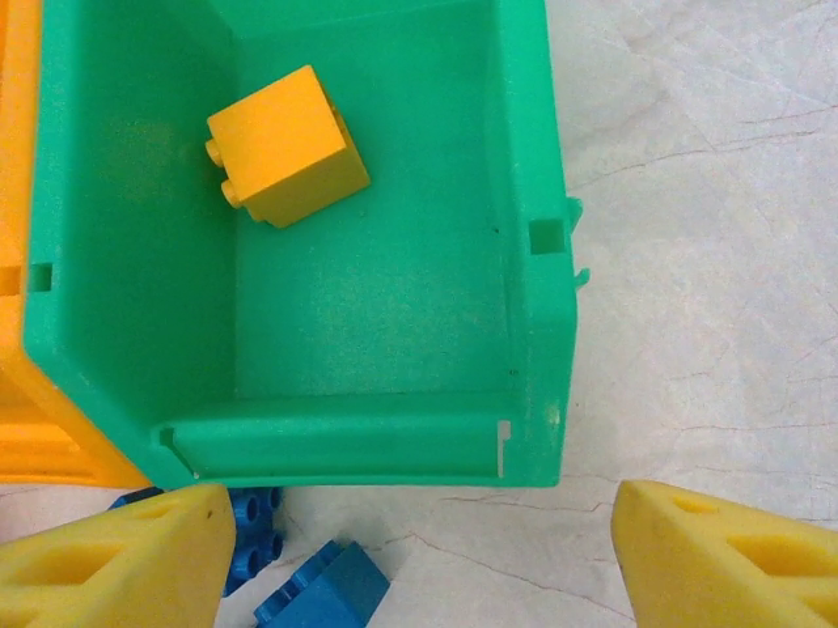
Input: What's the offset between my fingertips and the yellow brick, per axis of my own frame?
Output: Left by 4.1 centimeters, then up by 5.0 centimeters, then forward by 9.9 centimeters
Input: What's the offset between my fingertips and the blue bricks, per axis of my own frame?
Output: Left by 2.8 centimeters, then down by 6.2 centimeters, then forward by 2.8 centimeters
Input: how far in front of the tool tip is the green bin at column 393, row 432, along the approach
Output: 3.9 centimeters
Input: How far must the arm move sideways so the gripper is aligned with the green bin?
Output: Left by 0.7 centimeters
